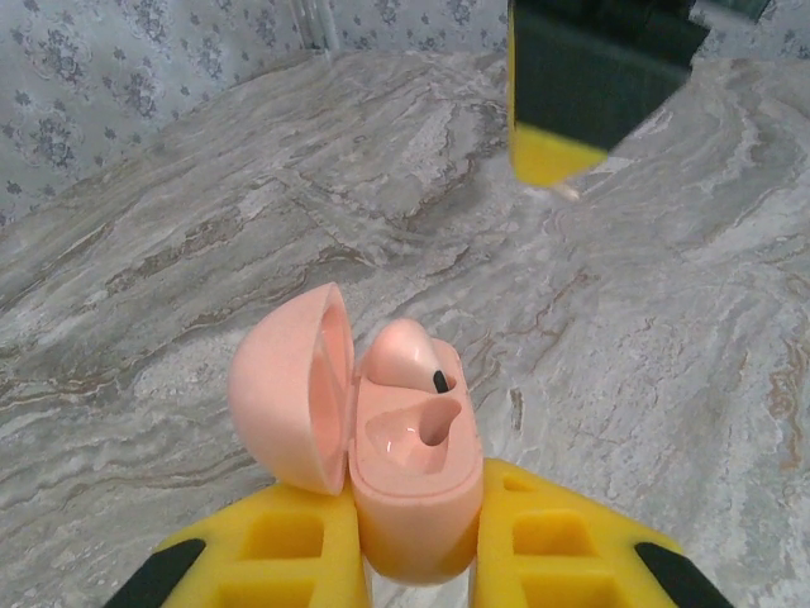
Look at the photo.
Teleop here, how wide is the pink charging case so I can set the jaws? Tell me briefly.
The pink charging case: about 0.045m.

Work out how far the lid at (294, 361) is from the pink charging case at (310, 412). Tell me briefly.
Straight line: 0.010m.

narrower than 0.03m, the earbud? (yes/no)
yes

